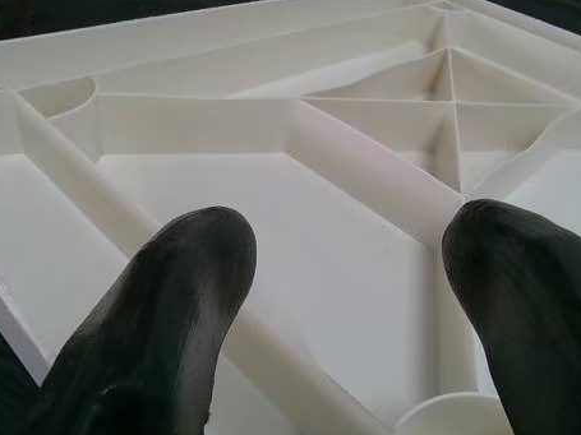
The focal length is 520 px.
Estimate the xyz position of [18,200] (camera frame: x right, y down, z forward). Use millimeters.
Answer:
(-92, -6, 177)

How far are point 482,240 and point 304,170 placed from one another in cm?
14.2

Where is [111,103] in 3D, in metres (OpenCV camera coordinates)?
(-0.071, -0.045, 0.207)

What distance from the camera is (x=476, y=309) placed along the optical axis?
9.1cm

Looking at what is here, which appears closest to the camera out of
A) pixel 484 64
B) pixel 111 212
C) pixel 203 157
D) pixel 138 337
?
pixel 138 337

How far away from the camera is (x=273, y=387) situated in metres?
0.130

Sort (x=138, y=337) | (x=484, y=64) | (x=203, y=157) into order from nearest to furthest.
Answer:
(x=138, y=337) → (x=203, y=157) → (x=484, y=64)

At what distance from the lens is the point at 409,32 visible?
368mm

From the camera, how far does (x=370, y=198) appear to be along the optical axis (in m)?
0.206

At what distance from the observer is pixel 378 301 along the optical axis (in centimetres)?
16.8

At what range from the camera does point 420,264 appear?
0.609 ft

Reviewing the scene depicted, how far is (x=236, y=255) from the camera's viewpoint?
9.4 centimetres

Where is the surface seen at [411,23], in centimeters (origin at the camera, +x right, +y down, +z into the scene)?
(8.7, -14.0, 36.7)

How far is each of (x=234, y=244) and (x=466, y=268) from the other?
41 millimetres

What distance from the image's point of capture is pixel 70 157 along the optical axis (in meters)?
0.182

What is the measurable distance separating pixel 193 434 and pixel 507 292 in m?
0.050

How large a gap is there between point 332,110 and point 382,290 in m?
0.096

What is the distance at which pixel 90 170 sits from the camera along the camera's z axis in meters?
0.178

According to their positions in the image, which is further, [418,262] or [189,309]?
[418,262]

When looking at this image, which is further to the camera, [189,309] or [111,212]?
[111,212]

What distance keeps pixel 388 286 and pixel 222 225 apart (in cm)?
9.6

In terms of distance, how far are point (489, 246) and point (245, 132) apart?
161 millimetres

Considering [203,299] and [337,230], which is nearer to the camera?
[203,299]
